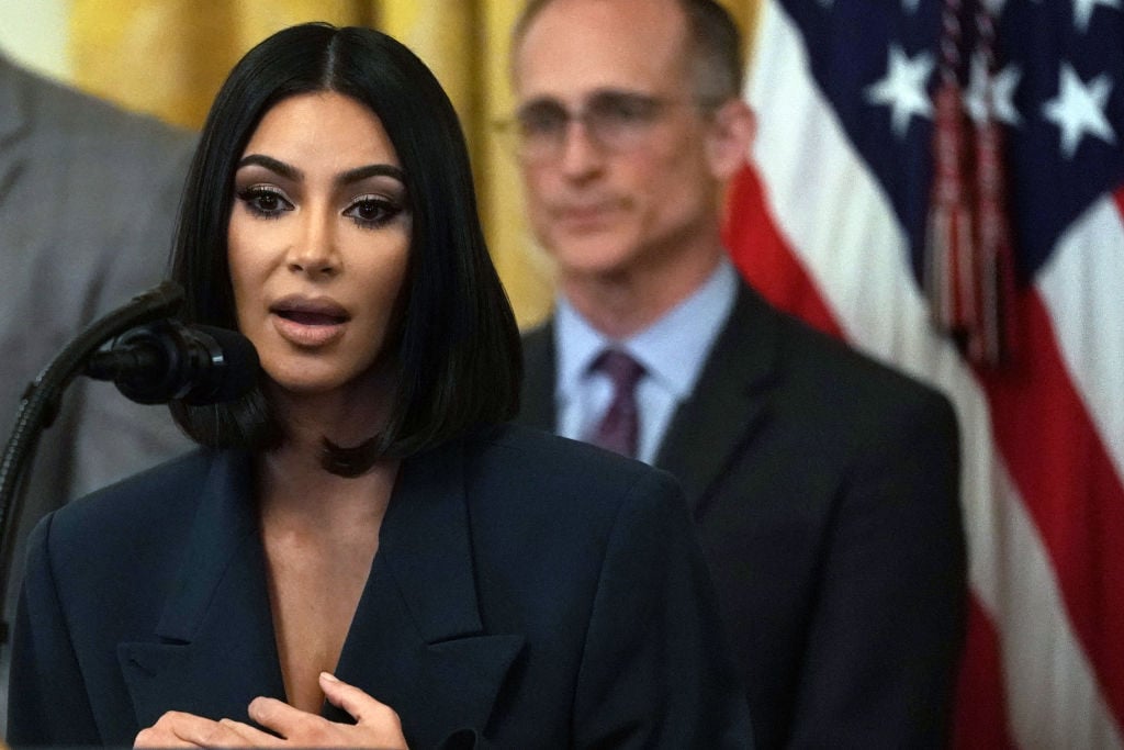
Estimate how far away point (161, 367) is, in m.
4.201
